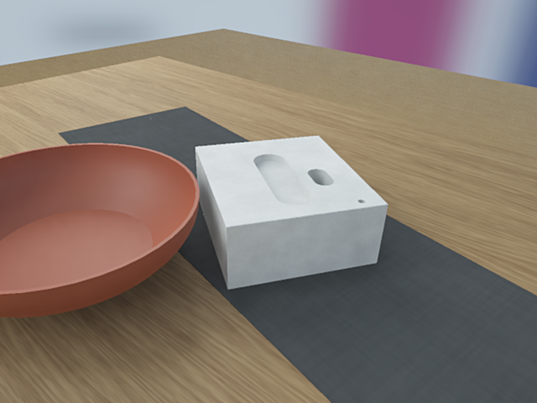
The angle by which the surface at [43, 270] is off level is 0°.
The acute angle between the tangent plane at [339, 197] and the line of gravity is 90°.
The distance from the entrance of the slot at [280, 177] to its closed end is 0.8 centimeters.
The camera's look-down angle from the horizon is 31°.
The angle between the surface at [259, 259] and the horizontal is 90°.
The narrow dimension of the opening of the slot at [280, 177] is 3.2 centimeters.
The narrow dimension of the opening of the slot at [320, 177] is 1.9 centimeters.
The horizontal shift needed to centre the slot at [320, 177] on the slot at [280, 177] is 3.7 centimeters.
